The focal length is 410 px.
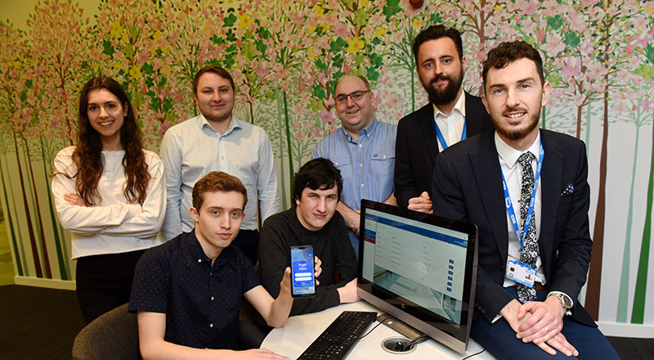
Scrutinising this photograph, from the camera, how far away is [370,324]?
64.1 inches

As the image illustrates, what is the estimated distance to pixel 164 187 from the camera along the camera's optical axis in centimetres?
250

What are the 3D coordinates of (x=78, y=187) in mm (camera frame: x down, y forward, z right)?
(44, 2297, -1403)

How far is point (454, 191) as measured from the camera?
1.74 meters

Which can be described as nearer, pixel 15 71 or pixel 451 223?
pixel 451 223

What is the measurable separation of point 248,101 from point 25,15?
267 cm

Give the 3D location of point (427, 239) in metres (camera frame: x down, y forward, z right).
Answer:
(0.21, 1.44, 0.35)

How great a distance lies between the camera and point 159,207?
7.86 ft

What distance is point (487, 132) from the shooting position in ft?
5.80

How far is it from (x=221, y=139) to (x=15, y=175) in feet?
11.0

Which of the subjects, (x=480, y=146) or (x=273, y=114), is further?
(x=273, y=114)

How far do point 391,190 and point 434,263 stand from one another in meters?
1.25

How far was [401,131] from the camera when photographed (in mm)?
2412

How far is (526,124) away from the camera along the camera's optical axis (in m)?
1.59

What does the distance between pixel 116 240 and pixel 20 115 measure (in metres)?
3.18

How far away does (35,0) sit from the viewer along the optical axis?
13.7 ft

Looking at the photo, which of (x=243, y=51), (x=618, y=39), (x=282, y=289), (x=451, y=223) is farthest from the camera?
(x=243, y=51)

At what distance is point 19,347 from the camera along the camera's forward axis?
3264 millimetres

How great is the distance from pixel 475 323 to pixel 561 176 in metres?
0.68

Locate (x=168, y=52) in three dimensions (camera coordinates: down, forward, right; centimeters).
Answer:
(-119, 382, -148)

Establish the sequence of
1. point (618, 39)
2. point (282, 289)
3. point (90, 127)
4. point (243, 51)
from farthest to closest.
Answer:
1. point (243, 51)
2. point (618, 39)
3. point (90, 127)
4. point (282, 289)

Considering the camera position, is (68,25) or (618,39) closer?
(618,39)

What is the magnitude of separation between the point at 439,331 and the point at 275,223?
979 millimetres
